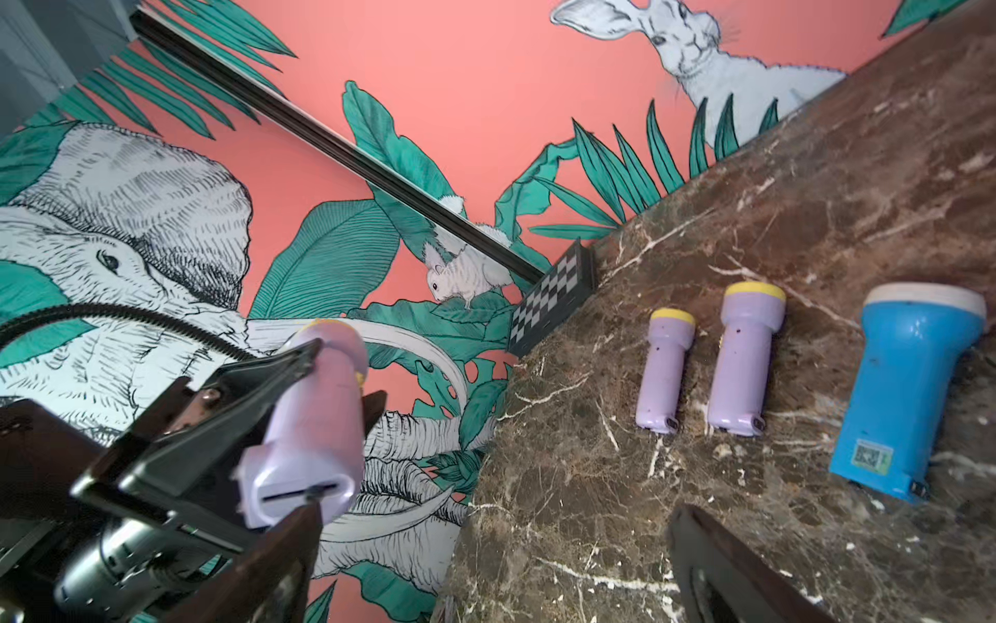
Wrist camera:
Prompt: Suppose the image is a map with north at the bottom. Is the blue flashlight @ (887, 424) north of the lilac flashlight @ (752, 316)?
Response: Yes.

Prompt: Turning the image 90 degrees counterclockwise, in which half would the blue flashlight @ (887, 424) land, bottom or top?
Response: Top.

